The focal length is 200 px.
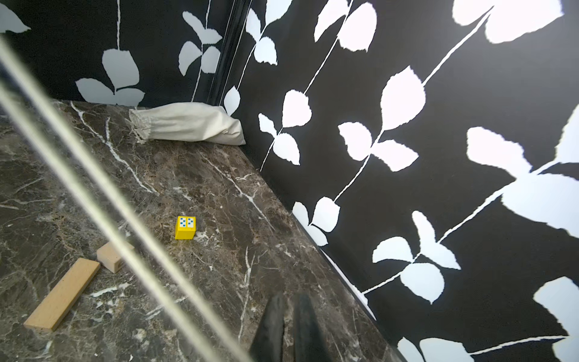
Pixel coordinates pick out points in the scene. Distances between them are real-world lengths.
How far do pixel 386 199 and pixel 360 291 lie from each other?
0.240 meters

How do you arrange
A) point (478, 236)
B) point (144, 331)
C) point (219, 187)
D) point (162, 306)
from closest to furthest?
1. point (144, 331)
2. point (162, 306)
3. point (478, 236)
4. point (219, 187)

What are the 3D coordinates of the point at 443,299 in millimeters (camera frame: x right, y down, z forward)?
(313, 211, 405)

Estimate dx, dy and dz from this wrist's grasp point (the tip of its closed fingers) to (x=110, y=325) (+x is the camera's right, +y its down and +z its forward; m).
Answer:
(-0.222, 0.113, 0.159)

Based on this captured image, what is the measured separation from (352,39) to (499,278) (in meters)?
0.506

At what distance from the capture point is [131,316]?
269 mm

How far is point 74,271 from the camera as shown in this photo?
0.259 m

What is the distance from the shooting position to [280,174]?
2.069ft

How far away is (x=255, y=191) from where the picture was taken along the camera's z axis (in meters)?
0.552

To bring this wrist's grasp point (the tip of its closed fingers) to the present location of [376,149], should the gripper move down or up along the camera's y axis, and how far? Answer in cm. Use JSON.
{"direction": "up", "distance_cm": 12.5}

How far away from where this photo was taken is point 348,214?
509mm

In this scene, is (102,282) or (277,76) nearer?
(102,282)

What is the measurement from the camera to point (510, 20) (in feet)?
0.973

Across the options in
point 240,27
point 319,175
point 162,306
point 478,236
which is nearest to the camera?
point 162,306

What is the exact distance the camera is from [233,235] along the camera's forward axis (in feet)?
1.408

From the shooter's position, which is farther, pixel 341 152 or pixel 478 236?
pixel 341 152

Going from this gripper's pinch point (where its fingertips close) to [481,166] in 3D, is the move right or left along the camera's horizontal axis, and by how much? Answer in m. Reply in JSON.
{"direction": "right", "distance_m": 0.327}

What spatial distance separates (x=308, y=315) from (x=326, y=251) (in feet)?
1.686

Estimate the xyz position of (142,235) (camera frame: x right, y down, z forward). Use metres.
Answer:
(-0.240, 0.077, 0.338)

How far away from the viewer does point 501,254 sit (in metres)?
0.340

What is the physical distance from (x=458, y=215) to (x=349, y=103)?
299mm

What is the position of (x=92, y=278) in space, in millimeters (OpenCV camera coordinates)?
(-260, 115, 271)

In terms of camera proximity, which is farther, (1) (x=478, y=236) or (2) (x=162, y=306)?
(1) (x=478, y=236)

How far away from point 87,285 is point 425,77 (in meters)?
0.606

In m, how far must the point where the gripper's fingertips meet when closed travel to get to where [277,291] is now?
0.336

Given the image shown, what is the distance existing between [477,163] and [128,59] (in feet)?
2.582

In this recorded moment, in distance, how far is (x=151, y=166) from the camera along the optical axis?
17.01 inches
